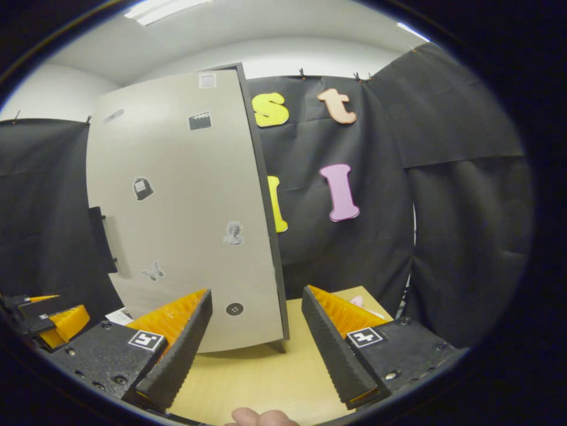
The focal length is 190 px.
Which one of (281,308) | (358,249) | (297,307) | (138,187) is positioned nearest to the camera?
(138,187)

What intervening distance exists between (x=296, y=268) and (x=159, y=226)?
0.766 meters

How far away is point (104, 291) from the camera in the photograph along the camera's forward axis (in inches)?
25.37

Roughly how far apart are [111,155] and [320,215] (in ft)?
3.012

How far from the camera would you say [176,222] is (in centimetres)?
33.9

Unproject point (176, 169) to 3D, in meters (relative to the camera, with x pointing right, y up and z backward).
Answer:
(-0.214, 0.103, -0.334)

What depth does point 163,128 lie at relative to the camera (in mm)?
316

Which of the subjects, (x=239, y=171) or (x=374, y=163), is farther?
(x=374, y=163)

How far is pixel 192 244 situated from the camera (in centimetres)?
35.2

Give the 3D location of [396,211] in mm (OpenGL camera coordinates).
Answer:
(668, 14, -972)

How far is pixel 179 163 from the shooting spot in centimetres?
33.6

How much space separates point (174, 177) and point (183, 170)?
0.026 metres

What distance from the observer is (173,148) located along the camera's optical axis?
329 millimetres

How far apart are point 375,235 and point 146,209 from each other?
3.426 ft

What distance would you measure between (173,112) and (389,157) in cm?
112.1

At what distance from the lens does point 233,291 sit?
1.259ft

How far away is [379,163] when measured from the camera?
0.990m

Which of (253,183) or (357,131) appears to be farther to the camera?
(357,131)

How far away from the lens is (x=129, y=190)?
300 mm

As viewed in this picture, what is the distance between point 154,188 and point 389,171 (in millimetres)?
1137

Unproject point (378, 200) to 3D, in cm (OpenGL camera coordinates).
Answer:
(54.0, 7.8, -98.0)

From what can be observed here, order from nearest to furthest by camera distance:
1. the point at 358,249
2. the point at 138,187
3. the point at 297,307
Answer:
the point at 138,187 → the point at 297,307 → the point at 358,249

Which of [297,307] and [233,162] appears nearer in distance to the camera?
[233,162]
